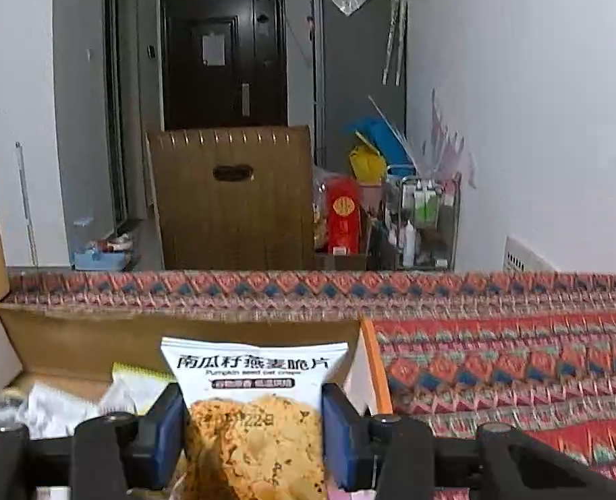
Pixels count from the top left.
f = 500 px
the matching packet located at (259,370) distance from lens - 13.8cm.
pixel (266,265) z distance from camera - 121.5cm.
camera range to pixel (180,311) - 55.4cm.
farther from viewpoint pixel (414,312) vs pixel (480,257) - Pixel (480,257).
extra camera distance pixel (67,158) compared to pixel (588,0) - 172.2cm.
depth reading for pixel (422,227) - 195.9cm.
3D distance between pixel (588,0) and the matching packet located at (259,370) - 120.9cm.
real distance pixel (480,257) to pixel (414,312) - 131.9cm.
